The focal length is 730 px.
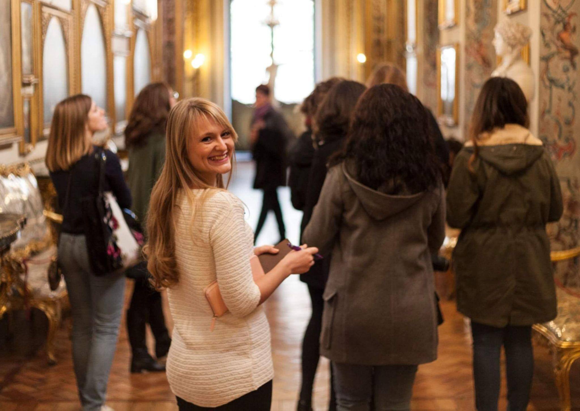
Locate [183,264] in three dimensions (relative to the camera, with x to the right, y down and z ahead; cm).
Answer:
(-32, 18, 219)

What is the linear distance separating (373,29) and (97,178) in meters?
14.0

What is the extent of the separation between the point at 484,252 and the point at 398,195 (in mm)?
854

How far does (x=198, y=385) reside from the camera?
2.20 metres

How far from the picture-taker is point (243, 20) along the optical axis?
21.9 m

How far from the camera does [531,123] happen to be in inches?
225

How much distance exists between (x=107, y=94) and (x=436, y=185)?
6.82 m

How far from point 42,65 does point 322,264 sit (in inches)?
156

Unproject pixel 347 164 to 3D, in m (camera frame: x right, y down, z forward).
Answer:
(0.22, -0.16, 2.76)

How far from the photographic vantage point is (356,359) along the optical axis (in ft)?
9.16

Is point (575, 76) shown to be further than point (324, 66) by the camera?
No

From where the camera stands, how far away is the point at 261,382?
2.23 metres

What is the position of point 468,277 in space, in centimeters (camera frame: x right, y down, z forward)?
(84, 34, 340)

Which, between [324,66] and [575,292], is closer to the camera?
[575,292]

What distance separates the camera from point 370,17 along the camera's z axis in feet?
55.3

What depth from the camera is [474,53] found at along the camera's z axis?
8.16m

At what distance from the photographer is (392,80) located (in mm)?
4324

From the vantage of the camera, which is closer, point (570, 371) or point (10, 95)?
point (570, 371)

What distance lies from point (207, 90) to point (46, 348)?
1640 centimetres

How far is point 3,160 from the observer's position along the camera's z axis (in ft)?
18.5

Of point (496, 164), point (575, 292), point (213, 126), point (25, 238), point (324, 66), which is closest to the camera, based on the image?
point (213, 126)

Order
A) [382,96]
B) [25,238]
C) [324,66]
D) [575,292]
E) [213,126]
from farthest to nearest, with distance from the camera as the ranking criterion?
[324,66]
[25,238]
[575,292]
[382,96]
[213,126]

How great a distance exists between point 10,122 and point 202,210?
162 inches
